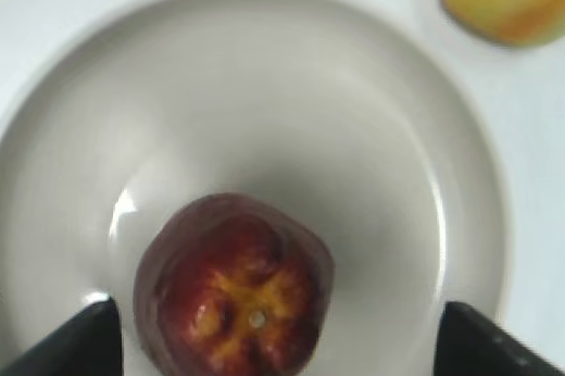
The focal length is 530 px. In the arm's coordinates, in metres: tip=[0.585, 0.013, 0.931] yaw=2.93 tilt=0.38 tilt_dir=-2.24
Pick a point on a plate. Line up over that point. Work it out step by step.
Plate: pixel (387, 150)
Where the gripper would land: (223, 259)
Gap right in the picture: about 0.083 m
Gap up in the picture: about 0.056 m
Picture right, in the arm's axes = (cos(yaw), sin(yaw)) = (cos(2.93), sin(2.93)) = (-0.978, 0.210)
Picture up, in the arm's axes = (-sin(yaw), cos(yaw)) = (-0.210, -0.978)
Move = gap right * picture right + gap up * picture up = 0.083 * (-0.978, 0.210) + 0.056 * (-0.210, -0.978) = (-0.093, -0.037) m
Goal = tip + move = (0.585, 0.013) + (-0.093, -0.037) = (0.492, -0.024) m
Length of the move = sqrt((-0.093)^2 + (-0.037)^2) = 0.100 m
Lined up to begin with (within 0.02 m)? 0.100 >= 0.02, so no
